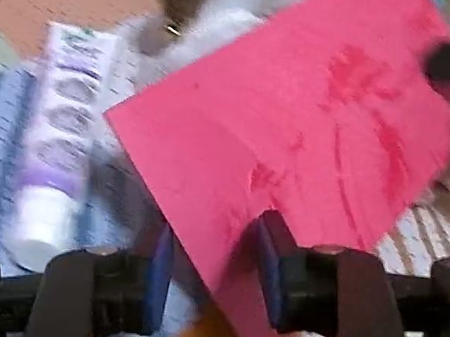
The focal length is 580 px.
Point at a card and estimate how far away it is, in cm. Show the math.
Position in the image: (306, 116)
Opposite edges: (248, 31), (379, 241)
Apparent size = √((379 - 248)² + (241 - 31)²) = 248 px
Actual size ≈ 8.3 cm
Depth = focal length × actual size / apparent size = 580 × 8.3 / 248 = 19.4 cm
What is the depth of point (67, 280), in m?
0.092
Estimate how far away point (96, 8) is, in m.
0.279
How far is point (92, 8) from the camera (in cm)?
28.0
